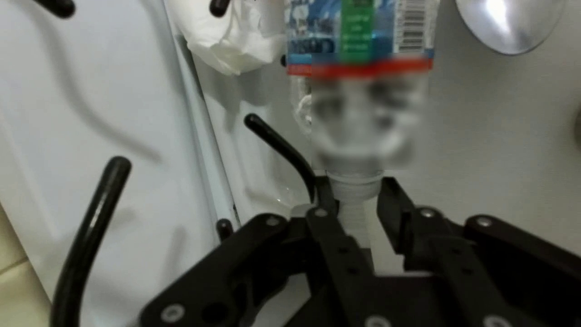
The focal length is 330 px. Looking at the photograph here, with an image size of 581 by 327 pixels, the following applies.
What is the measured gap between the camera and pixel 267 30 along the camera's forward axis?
0.680ft

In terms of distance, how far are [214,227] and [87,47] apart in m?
0.14

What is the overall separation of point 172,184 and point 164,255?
46mm

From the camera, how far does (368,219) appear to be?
0.710 ft

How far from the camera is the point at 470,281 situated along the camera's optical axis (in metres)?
0.08

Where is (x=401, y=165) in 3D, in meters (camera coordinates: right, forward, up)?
(0.064, 0.196, 0.000)

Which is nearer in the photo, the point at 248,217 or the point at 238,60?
the point at 238,60

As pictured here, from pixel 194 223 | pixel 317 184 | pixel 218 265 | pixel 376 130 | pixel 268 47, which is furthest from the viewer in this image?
pixel 194 223

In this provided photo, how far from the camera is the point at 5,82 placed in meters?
0.15

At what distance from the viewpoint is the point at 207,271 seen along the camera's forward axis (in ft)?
0.31

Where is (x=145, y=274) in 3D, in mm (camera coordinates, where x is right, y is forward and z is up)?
(-91, 206, -68)

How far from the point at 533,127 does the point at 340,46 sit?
0.11m

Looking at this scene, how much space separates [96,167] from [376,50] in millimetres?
157

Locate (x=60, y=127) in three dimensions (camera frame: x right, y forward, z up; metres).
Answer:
(-0.118, 0.169, 0.019)

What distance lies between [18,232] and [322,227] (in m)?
0.16

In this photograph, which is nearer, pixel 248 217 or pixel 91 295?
pixel 91 295

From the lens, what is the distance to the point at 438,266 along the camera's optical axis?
0.09m

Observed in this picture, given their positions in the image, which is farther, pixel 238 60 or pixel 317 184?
pixel 238 60

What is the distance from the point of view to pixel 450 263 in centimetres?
9.2

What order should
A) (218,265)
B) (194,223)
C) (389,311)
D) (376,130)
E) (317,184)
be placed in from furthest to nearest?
(194,223) > (317,184) > (376,130) > (218,265) > (389,311)

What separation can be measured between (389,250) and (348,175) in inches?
3.73

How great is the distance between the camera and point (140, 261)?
0.20 m

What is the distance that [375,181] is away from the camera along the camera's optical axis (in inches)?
5.78
